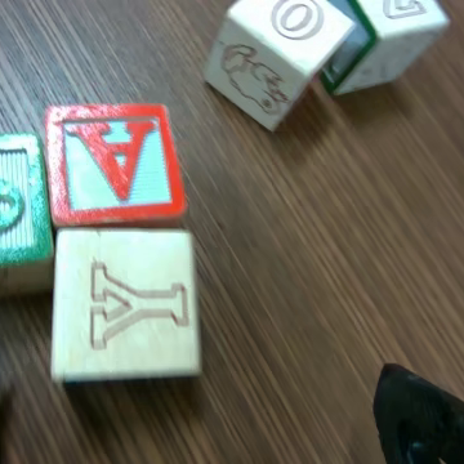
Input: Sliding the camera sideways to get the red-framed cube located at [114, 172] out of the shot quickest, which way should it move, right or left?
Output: right
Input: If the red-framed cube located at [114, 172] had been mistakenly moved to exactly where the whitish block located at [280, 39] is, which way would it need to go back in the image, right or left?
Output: left
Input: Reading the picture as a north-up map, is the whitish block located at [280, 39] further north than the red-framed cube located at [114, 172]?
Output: yes
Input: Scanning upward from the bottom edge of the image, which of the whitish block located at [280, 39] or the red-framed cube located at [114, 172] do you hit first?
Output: the red-framed cube
